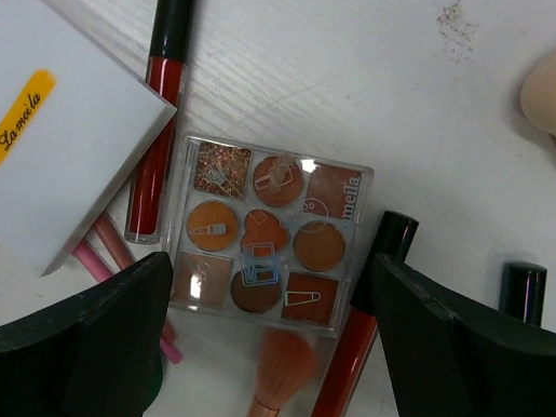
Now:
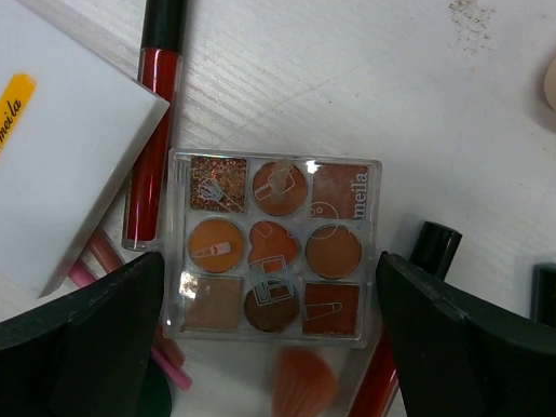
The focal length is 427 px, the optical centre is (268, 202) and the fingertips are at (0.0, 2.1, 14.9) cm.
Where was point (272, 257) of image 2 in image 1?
[262, 243]
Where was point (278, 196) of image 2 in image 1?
[275, 187]
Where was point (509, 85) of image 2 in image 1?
[488, 95]
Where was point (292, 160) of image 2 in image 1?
[292, 157]
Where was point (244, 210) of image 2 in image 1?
[243, 196]
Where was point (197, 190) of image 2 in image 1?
[202, 173]
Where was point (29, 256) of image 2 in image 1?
[37, 235]
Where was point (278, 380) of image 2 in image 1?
[260, 358]
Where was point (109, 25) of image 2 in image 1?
[121, 20]
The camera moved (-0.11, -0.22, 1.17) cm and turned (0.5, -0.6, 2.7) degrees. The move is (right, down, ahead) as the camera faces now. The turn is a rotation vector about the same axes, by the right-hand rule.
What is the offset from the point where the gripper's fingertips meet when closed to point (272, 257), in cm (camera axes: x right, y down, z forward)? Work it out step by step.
Same point in image 1: (262, 243)
Lens distortion: small
With the camera's turn undone = (262, 243) rotated by (-0.5, 0.6, -2.7) degrees = (268, 247)
Shift in y = 247 - 257 = -10 px
Pixels from centre = 247 - 202 = 45 px
Depth = (focal length * move down - pixels from centre * move ahead) / shift = (427 * (-0.22) - 45 * 1.17) / (-10) = (-93.94 - 52.65) / (-10) = -146.59 / (-10) = 14.7 cm
Right of the camera = (x - centre x) * depth / focal length = (272 - 268) * 14.7 / 427 = 0.1 cm
Down from the camera = (y - centre y) * depth / focal length = (257 - 202) * 14.7 / 427 = 1.9 cm
From the fingertips = (right, down, depth) - fingertips = (0.1, 1.9, 14.7) - (0.0, 2.1, 14.9) = (0.1, -0.2, -0.2) cm
Between the fingers? yes
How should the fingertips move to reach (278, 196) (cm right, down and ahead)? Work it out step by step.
Same point in image 1: (275, 187)
Lens distortion: small
With the camera's turn undone = (275, 187) rotated by (-0.5, 0.6, -2.7) degrees = (279, 190)
Shift in y = 190 - 196 = -6 px, too small to triangulate
Depth by eye: about 14.2 cm
Right of the camera = (x - centre x) * depth / focal length = (278 - 268) * 14.2 / 427 = 0.3 cm
Down from the camera = (y - centre y) * depth / focal length = (196 - 202) * 14.2 / 427 = -0.2 cm
From the fingertips = (right, down, depth) - fingertips = (0.3, -0.2, 14.2) - (0.0, 2.1, 14.9) = (0.3, -2.3, -0.7) cm
Between the fingers? no
